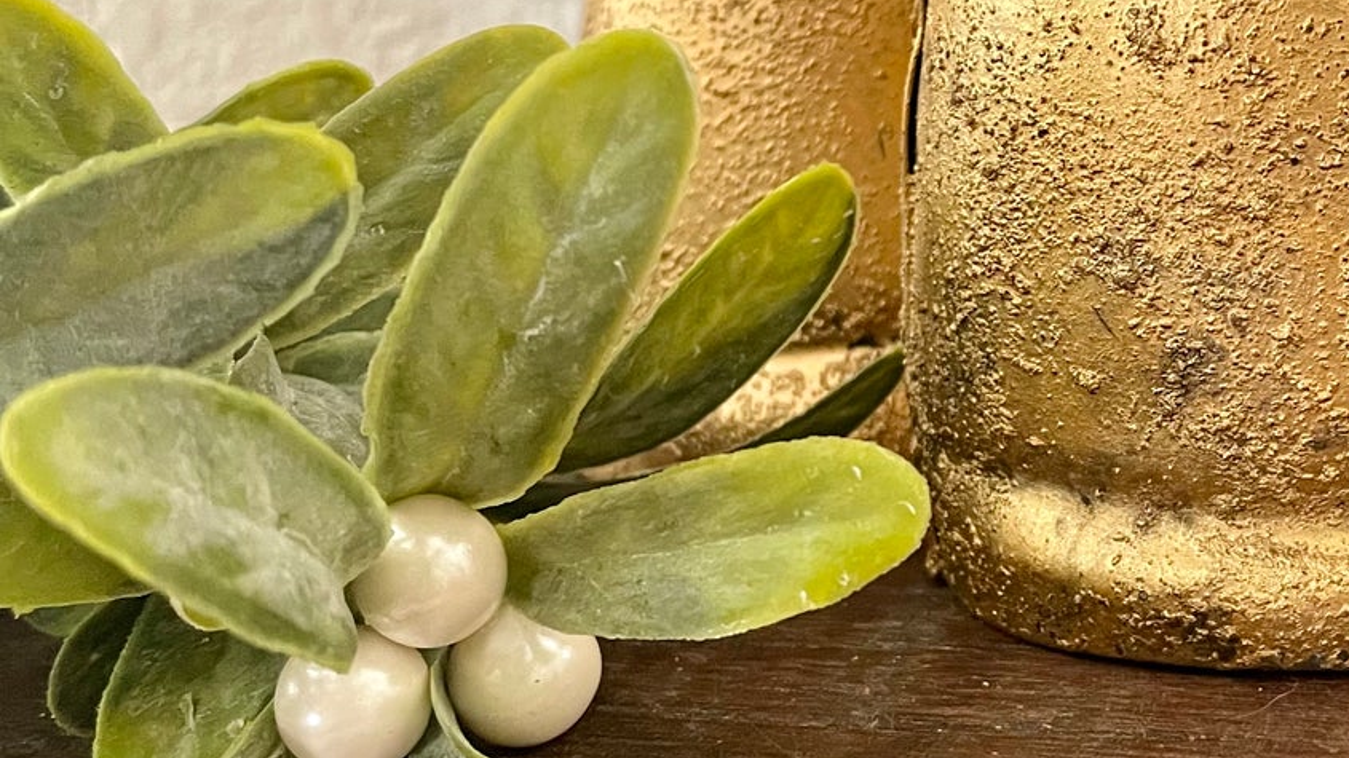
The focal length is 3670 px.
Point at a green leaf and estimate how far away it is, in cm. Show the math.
Location: (534, 272)
Edges: (398, 500), (650, 39)
Apparent size = √((650 - 398)² + (500 - 39)²) = 525 px
Real size ≈ 3.8 cm
Distance from the camera = focal length × real size / apparent size = 3670 × 3.8 / 525 = 26.6 cm
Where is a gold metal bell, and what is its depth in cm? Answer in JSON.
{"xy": [1290, 155], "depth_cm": 29.9}
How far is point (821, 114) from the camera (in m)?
0.358
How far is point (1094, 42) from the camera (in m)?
0.302
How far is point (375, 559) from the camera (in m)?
0.265
